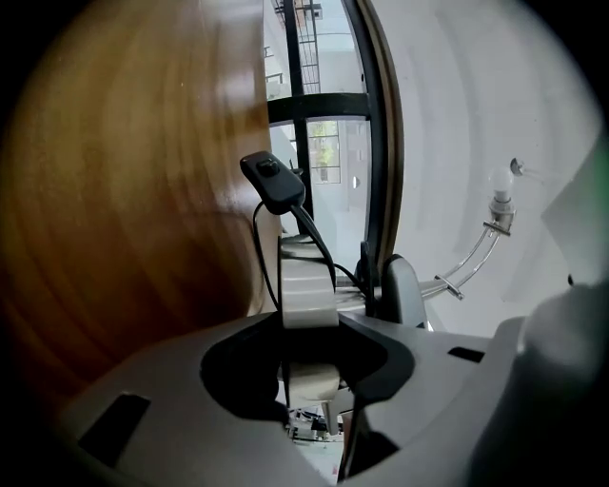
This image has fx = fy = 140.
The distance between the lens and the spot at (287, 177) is 4.3in.
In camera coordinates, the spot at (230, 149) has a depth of 5.0in.
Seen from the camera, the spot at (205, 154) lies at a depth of 3.7in.
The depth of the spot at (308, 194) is 13.6in.
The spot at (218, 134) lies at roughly 4.1in from the camera.
